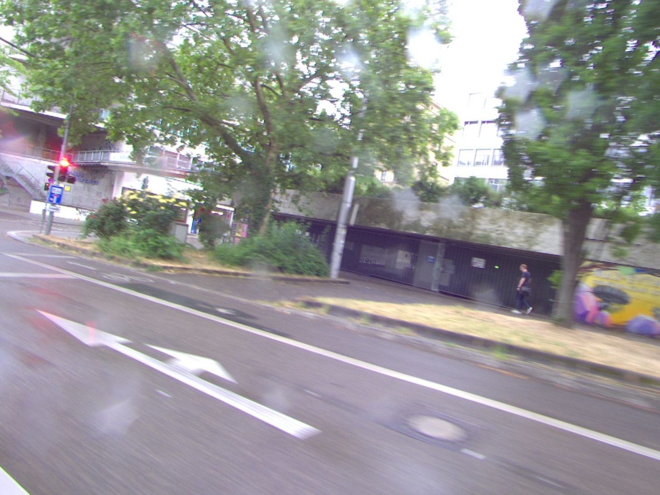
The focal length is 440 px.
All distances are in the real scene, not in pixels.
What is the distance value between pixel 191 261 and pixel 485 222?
1207 centimetres

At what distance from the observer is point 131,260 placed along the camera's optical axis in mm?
13672

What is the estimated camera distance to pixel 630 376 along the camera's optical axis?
603cm

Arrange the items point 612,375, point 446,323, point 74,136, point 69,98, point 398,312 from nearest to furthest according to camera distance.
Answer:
1. point 612,375
2. point 446,323
3. point 398,312
4. point 69,98
5. point 74,136

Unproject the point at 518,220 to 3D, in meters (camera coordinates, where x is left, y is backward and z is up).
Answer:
(-7.88, -17.72, 1.10)

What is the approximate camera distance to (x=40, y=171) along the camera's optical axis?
4299cm

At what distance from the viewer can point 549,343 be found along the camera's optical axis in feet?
25.2

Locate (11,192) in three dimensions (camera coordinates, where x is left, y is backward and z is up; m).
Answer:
(28.87, -43.09, 4.82)

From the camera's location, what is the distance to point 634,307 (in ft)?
47.1

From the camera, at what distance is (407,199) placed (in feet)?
73.2

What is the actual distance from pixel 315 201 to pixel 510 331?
19.1 m

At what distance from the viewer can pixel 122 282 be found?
1030cm

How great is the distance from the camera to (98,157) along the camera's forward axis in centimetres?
3950

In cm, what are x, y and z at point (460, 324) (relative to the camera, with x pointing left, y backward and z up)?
(-267, -874, -151)

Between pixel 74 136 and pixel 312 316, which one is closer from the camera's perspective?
pixel 312 316

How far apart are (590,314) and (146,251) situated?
1545 cm

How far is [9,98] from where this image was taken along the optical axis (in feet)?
138

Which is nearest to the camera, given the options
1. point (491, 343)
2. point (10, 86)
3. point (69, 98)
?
point (491, 343)

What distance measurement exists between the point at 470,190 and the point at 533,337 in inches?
505

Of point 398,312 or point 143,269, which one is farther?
point 143,269

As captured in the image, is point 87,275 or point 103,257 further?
point 103,257

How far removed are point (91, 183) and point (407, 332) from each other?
143ft

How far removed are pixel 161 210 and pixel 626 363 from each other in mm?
13240
